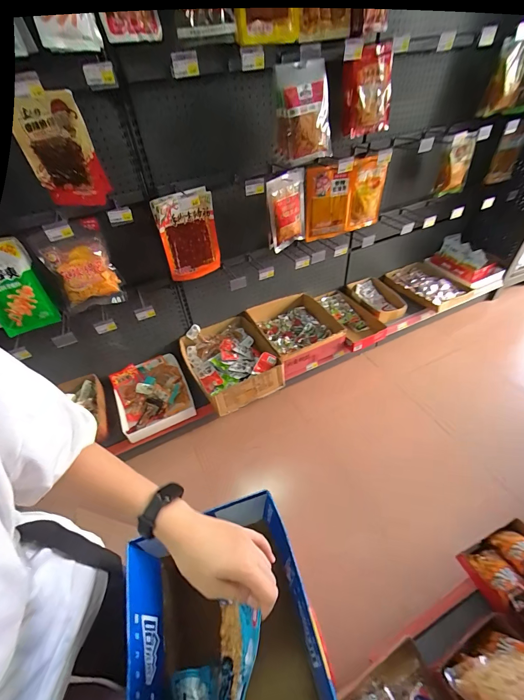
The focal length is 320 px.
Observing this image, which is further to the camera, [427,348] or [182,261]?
[427,348]

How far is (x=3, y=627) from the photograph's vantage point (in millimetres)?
244

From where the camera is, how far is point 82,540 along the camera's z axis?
1.517ft

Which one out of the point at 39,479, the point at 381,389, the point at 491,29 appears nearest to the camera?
the point at 39,479

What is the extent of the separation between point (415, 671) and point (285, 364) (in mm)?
942

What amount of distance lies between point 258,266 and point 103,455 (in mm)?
1067

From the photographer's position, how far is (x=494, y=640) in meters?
0.744

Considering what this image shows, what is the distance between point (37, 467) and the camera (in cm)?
27.9

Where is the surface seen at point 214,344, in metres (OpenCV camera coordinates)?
(-0.216, -0.026, 1.457)

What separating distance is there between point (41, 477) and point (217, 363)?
109.1 cm

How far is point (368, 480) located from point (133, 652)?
3.658 ft

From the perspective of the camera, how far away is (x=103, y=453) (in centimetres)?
37.0

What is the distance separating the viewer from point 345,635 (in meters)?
1.025

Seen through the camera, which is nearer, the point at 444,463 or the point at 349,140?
the point at 349,140

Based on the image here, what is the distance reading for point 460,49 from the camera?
1.090 metres

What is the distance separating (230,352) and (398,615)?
1.085m

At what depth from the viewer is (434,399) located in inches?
57.99

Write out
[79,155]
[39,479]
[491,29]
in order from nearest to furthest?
[39,479] → [79,155] → [491,29]

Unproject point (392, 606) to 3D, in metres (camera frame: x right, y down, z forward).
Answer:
(0.428, 0.843, 1.048)

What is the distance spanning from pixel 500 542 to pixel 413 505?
1.228ft

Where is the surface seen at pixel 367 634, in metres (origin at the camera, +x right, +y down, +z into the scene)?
(0.335, 0.900, 1.008)

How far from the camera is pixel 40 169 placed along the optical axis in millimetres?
848

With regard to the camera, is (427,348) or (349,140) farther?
(427,348)
